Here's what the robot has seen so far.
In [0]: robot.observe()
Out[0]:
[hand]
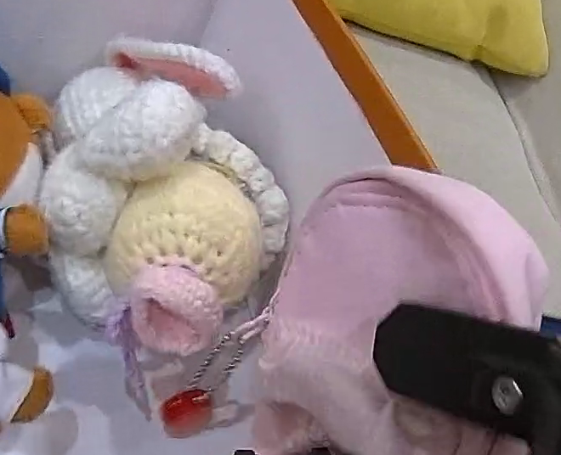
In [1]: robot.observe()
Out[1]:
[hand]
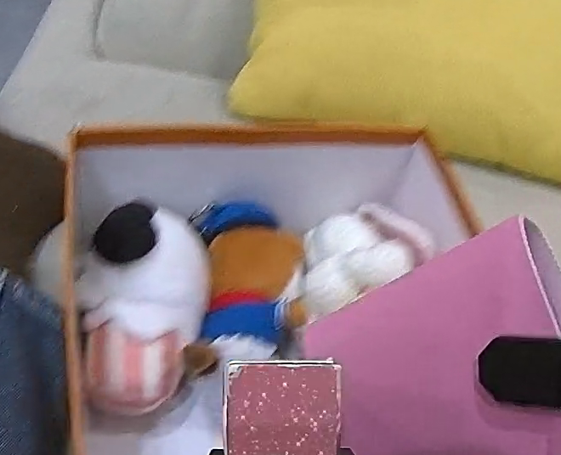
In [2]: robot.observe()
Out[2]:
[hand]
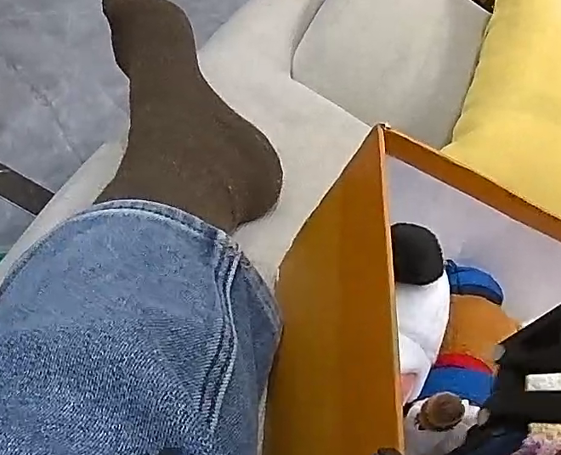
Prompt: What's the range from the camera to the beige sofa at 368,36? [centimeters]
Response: 61.1 cm

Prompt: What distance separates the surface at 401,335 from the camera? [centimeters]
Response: 26.6 cm

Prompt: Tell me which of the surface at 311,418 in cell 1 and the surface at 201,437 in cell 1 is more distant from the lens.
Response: the surface at 201,437 in cell 1

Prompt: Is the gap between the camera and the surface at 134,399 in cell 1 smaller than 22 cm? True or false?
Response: false

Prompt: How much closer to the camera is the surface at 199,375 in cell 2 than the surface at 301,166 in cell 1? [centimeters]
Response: 17.0 cm

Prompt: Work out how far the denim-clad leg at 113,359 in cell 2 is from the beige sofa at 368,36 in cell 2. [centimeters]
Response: 51.1 cm

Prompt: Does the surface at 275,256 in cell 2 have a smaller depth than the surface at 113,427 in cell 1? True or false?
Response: false

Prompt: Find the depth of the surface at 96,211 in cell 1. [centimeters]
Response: 34.1 cm

